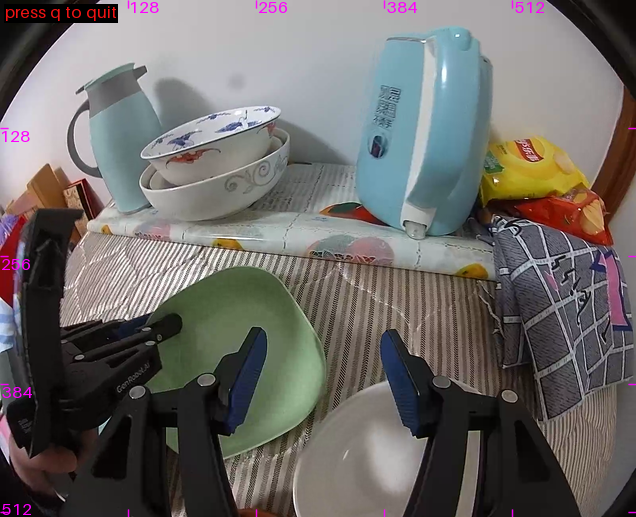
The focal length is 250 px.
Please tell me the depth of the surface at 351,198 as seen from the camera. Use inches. It's roughly 11.7 in from the lens.
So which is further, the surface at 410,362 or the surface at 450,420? That would be the surface at 410,362.
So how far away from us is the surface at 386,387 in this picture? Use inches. About 4.5 in.
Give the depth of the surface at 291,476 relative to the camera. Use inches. It's roughly 5.0 in from the lens.
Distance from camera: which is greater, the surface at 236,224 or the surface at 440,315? That's the surface at 236,224.
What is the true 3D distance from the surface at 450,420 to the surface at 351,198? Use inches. Around 10.9 in, point to point.
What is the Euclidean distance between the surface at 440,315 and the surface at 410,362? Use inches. Just about 5.2 in.
